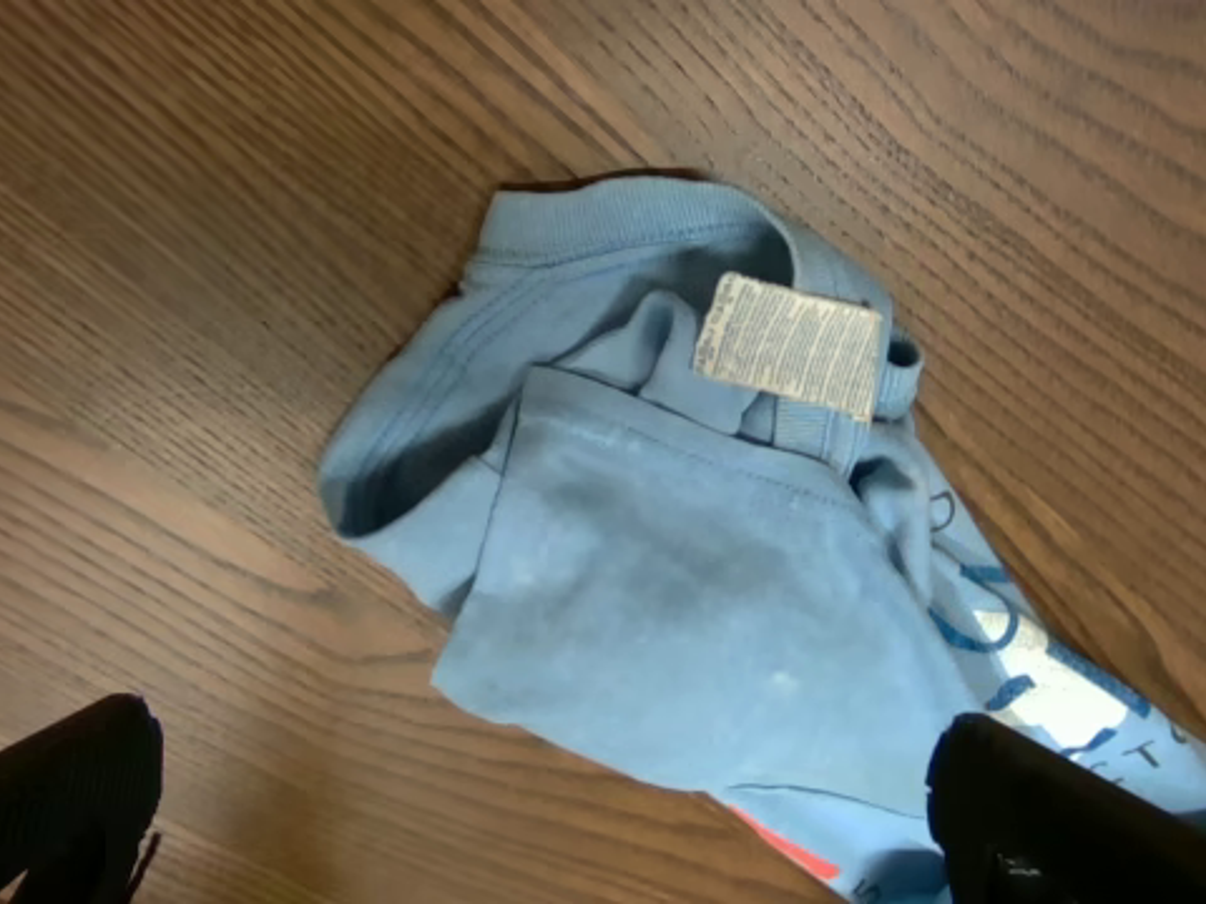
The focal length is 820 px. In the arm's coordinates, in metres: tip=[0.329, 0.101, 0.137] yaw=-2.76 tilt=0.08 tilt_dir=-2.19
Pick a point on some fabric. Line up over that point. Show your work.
Fabric: pixel (702, 561)
Spot straight below the gripper: (515, 374)
Error right in the picture: about 0.050 m
Error up in the picture: about -0.046 m
Picture right, in the arm's axes = (cos(yaw), sin(yaw)) = (cos(-2.76), sin(-2.76)) = (-0.928, -0.372)
Picture up, in the arm's axes = (-sin(yaw), cos(yaw)) = (0.372, -0.928)
Move = error right * picture right + error up * picture up = 0.050 * (-0.928, -0.372) + (-0.046) * (0.372, -0.928) = (-0.064, 0.024) m
New position = tip + move = (0.329, 0.101) + (-0.064, 0.024) = (0.265, 0.125) m
Distance to move = sqrt((-0.064)^2 + 0.024^2) = 0.068 m
Lined up to begin with (within 0.02 m)? 0.068 >= 0.02, so no
